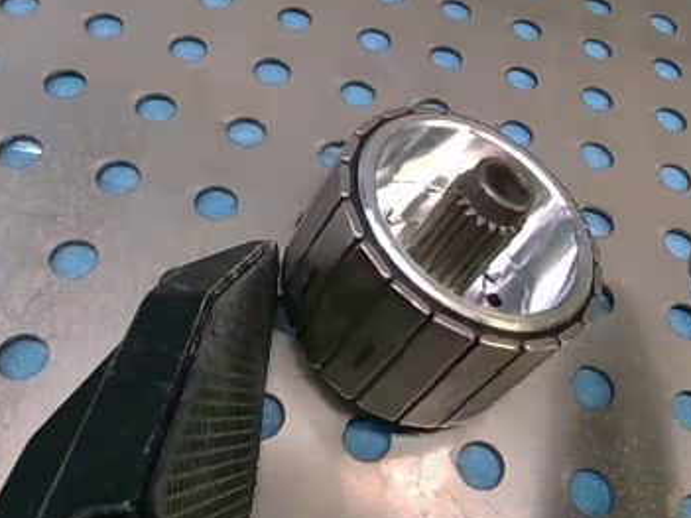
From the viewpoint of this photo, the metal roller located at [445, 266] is 9.4 cm away.
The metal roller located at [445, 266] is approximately 3.9 cm in width.
